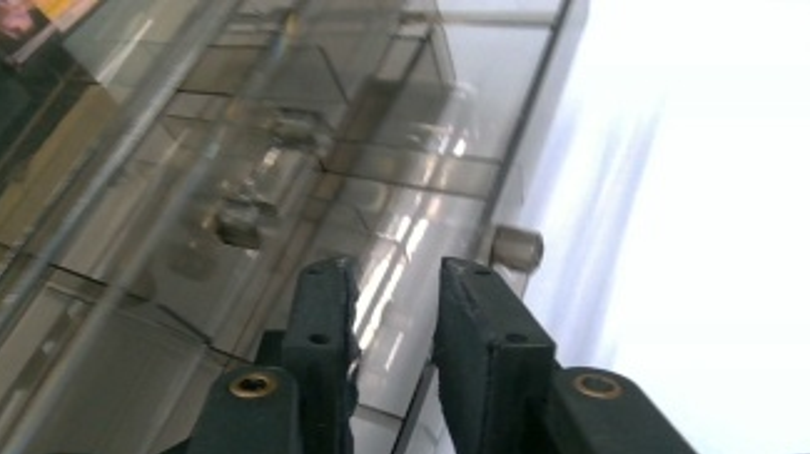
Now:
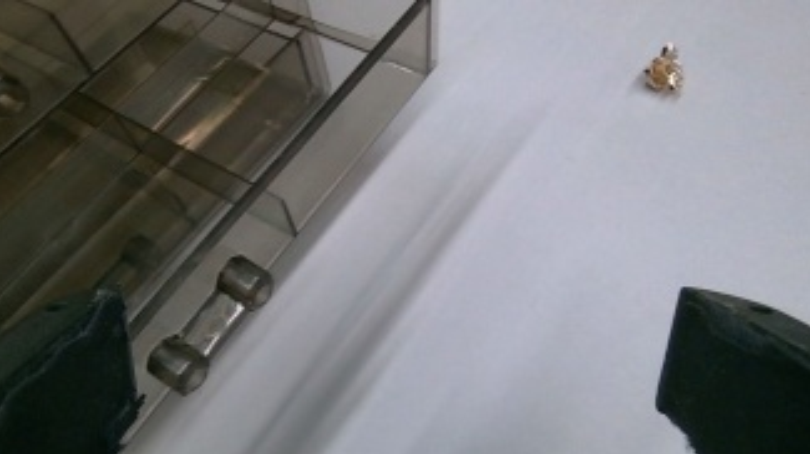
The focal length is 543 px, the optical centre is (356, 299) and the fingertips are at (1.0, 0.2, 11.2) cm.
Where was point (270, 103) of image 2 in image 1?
[414, 116]
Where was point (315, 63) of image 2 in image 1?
[444, 60]
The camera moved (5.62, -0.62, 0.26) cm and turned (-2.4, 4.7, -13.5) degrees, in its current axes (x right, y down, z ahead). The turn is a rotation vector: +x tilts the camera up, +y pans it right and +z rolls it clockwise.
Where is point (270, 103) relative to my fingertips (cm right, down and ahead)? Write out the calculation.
Same point in image 1: (414, 116)
Lens distortion: small
Without the rotation = (414, 116) rotated by (2.4, -4.7, 13.5) degrees = (414, 106)
Parallax in x = 414 - 270 = 144 px
Pixels from centre = 414 - 356 = 58 px
Depth = (focal length × move right - pixels from centre × move ahead) / parallax = (543 × 5.62 - 58 × 0.26) / 144 = (3051.66 - 15.08) / 144 = 3036.58 / 144 = 21.1 cm
Right of the camera = (x - centre x) × depth / focal length = (270 - 356) × 21.1 / 543 = -3.3 cm
Down from the camera = (y - centre y) × depth / focal length = (103 - 299) × 21.1 / 543 = -7.6 cm
From the fingertips = (right, down, depth) - fingertips = (-3.3, -7.6, 21.1) - (1.0, 0.2, 11.2) = (-4.3, -7.8, 9.9) cm
Would the fingertips close on that exact spot? no
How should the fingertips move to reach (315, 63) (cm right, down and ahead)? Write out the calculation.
Same point in image 1: (444, 60)
Lens distortion: small
Without the rotation = (444, 60) rotated by (2.4, -4.7, 13.5) degrees = (456, 58)
Parallax in x = 456 - 315 = 141 px
Pixels from centre = 456 - 356 = 100 px
Depth = (focal length × move right - pixels from centre × move ahead) / parallax = (543 × 5.62 - 100 × 0.26) / 141 = (3051.66 - 26) / 141 = 3025.66 / 141 = 21.5 cm
Right of the camera = (x - centre x) × depth / focal length = (315 - 356) × 21.5 / 543 = -1.6 cm
Down from the camera = (y - centre y) × depth / focal length = (63 - 299) × 21.5 / 543 = -9.3 cm
From the fingertips = (right, down, depth) - fingertips = (-1.6, -9.3, 21.5) - (1.0, 0.2, 11.2) = (-2.6, -9.5, 10.3) cm
Would the fingertips close on that exact spot? no
